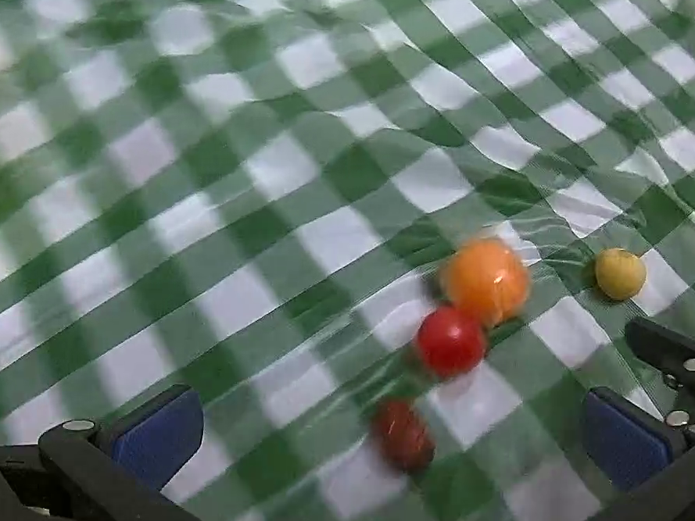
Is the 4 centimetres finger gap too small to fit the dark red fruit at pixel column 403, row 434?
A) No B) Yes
A

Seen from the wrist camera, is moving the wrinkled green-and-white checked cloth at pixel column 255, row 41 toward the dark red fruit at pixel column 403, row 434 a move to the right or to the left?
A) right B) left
A

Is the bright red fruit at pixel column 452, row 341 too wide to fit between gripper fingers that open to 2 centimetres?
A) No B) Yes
B

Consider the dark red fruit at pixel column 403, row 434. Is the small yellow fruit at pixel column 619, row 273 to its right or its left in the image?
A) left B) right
B

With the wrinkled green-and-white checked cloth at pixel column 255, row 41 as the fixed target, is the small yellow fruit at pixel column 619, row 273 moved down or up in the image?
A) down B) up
B

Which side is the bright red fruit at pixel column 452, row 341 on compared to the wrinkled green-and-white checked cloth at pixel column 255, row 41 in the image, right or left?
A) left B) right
B

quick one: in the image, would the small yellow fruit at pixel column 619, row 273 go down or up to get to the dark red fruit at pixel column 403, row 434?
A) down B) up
A

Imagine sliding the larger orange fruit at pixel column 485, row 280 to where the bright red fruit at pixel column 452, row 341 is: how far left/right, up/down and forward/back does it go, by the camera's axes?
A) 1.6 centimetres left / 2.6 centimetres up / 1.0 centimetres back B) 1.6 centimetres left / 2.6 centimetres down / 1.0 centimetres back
B

